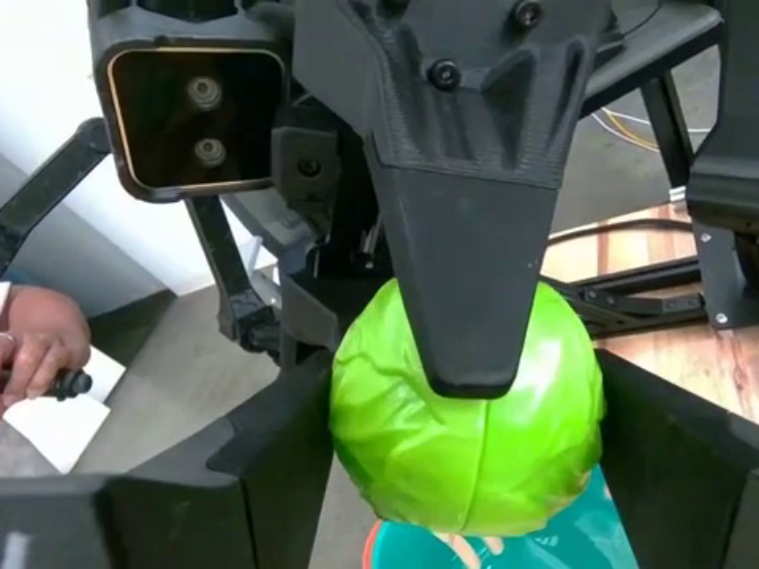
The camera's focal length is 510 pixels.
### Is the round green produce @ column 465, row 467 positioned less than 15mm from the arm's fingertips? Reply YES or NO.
NO

